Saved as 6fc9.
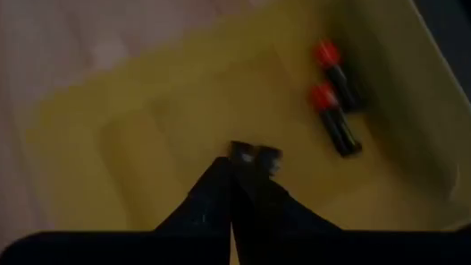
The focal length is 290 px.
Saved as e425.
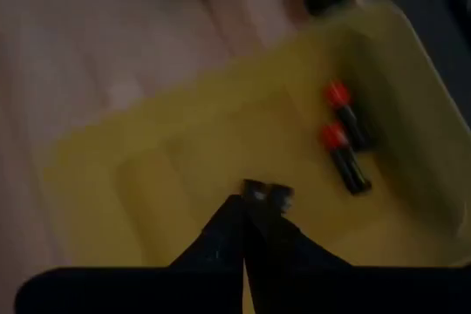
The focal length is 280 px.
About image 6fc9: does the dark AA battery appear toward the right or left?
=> right
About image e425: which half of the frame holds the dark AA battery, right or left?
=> right
